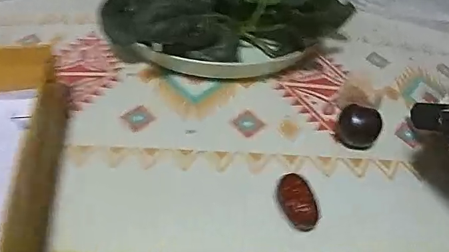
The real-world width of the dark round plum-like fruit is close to 3.0 cm.
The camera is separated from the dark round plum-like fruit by 25.3 cm.
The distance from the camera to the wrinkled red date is 20.9 cm.
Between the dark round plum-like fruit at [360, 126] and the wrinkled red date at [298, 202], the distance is 7.3 cm.
